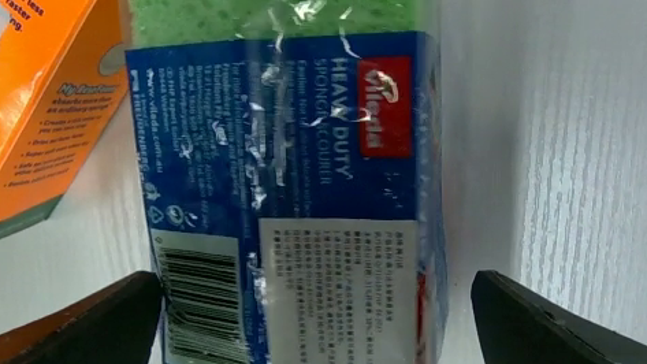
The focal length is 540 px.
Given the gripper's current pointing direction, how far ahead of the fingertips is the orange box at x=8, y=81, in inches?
1.8 in.
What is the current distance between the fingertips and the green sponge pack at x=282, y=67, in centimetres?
6.0 cm.
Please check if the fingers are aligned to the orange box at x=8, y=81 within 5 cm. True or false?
False.
